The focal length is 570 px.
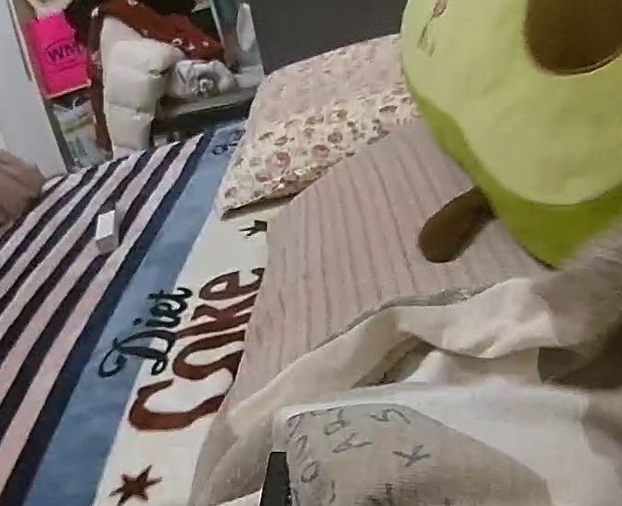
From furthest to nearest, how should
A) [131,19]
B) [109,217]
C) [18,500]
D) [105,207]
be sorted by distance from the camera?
1. [131,19]
2. [105,207]
3. [109,217]
4. [18,500]

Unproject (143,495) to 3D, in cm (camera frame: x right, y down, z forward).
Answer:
(-11.5, 16.1, 34.5)

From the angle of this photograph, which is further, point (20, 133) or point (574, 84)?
point (20, 133)

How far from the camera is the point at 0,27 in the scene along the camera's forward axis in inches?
100.91

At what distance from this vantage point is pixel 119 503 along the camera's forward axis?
1.130 feet

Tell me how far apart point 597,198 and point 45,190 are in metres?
1.130

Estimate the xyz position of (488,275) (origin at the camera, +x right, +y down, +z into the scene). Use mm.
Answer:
(110, 12, 338)

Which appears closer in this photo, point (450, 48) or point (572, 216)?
point (572, 216)

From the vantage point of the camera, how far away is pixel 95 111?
1984 mm

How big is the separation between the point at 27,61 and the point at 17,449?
261.3 cm

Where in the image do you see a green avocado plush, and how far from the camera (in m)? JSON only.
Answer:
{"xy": [616, 67], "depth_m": 0.262}

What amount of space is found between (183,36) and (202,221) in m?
1.319

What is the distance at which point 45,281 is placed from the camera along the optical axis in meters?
0.724

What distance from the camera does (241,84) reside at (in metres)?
1.843

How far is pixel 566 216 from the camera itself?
0.296m

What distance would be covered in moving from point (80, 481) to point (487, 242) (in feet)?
1.116

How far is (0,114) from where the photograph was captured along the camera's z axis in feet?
9.043

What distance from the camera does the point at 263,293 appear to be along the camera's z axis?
16.92 inches
